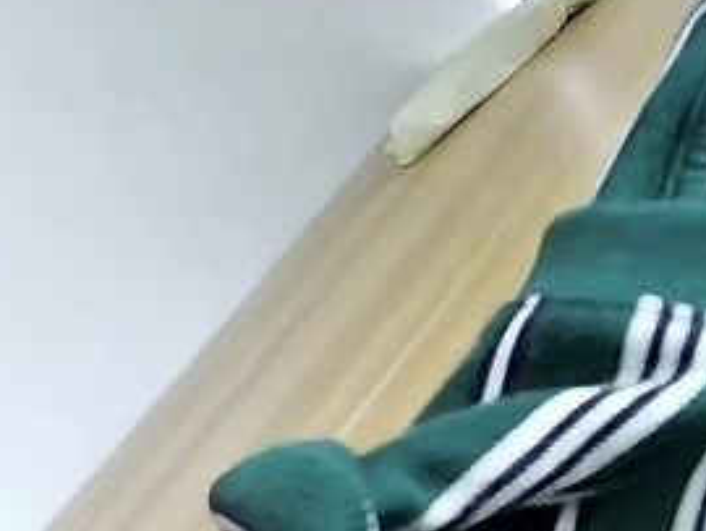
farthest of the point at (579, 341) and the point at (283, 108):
The point at (283, 108).
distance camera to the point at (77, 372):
627 millimeters.
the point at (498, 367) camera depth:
98 millimeters.
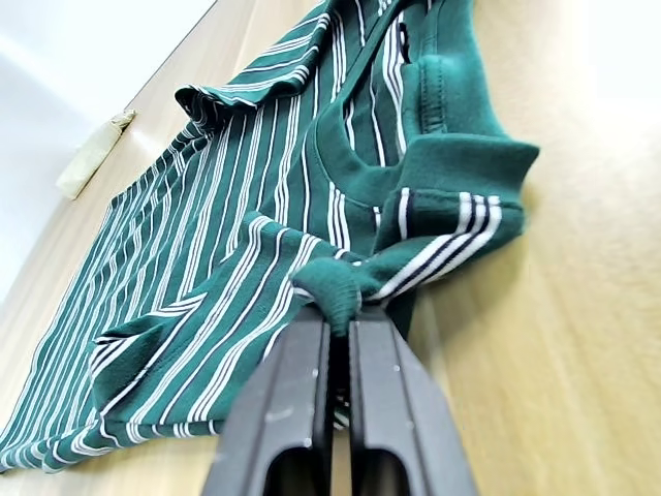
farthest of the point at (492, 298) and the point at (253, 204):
The point at (253, 204).
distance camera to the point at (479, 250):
94 millimeters.
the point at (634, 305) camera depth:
81 millimeters.
